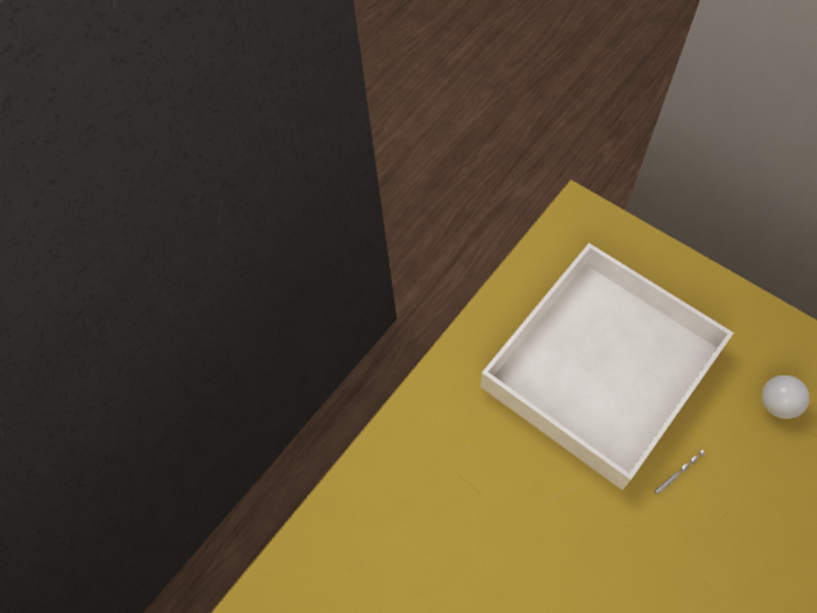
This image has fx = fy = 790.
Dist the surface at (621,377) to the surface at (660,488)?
approx. 12.3 cm
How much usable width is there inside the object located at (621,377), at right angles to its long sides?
approx. 17.0 cm
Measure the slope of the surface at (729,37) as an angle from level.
approx. 90 deg
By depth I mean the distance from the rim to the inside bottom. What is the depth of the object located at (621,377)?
approx. 3.7 cm
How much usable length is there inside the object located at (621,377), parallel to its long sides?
approx. 19.0 cm
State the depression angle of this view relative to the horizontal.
approx. 63 deg
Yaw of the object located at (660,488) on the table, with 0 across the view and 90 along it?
approx. 38 deg
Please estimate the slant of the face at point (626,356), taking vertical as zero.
approx. 90 deg
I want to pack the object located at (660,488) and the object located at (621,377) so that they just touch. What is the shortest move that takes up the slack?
approx. 2.5 cm
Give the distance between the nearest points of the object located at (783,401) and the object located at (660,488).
approx. 7.9 cm
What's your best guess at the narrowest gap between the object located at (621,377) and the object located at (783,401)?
approx. 5.5 cm
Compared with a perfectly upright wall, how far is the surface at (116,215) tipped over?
approx. 0 deg
